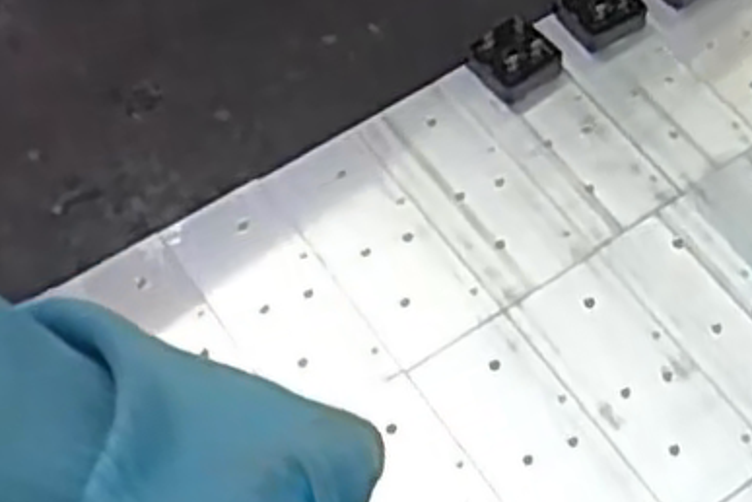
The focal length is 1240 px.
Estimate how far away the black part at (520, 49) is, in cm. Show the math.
Edges: (487, 81), (541, 33)
Physical span ≈ 3.5 cm
Span in pixels = √((541 - 487)² + (81 - 33)²) = 72 px
Depth = focal length · physical span / span in pixels = 1240 · 3.5 / 72 = 60.3 cm
